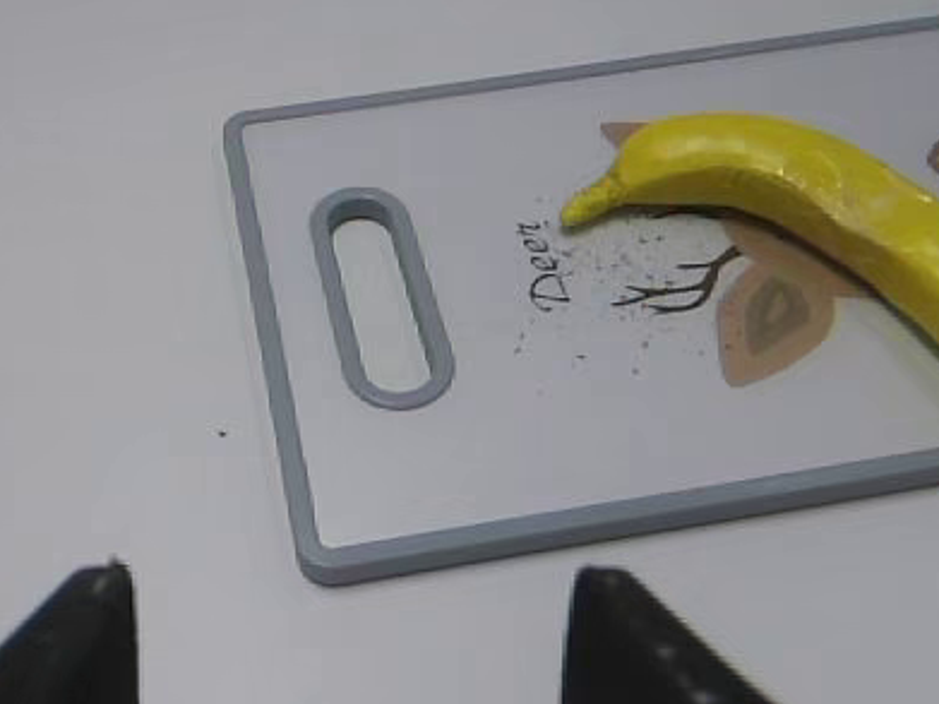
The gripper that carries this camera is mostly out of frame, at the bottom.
The left/right displacement of the plastic banana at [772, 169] relative to the tool tip is 153 millimeters to the right.
The plastic banana appears at a camera distance of 416 millimeters.
